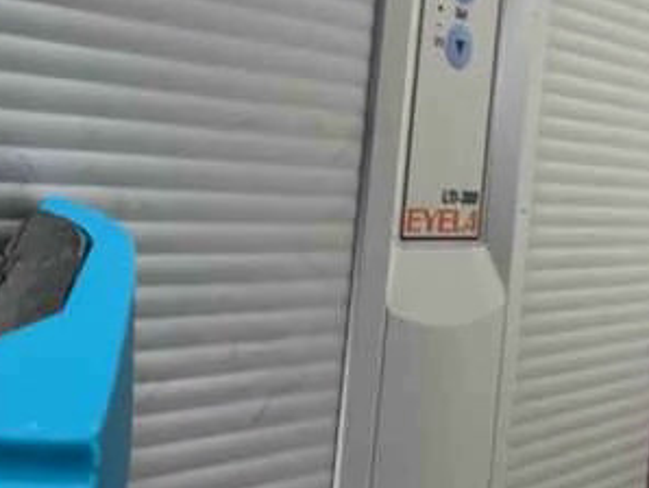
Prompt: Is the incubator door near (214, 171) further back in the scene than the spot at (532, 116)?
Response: No

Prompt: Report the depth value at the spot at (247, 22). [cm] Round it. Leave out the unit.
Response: 20

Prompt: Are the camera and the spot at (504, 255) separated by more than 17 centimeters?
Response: Yes

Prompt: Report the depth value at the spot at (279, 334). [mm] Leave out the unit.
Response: 216

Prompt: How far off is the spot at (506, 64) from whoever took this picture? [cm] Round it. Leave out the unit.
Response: 26

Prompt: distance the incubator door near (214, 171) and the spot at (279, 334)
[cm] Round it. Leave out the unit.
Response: 4

